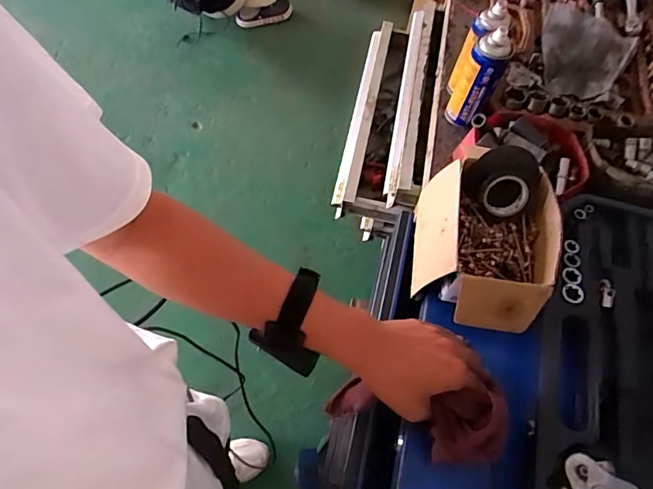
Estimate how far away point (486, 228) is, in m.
0.504
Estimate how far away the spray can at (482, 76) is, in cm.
81.4
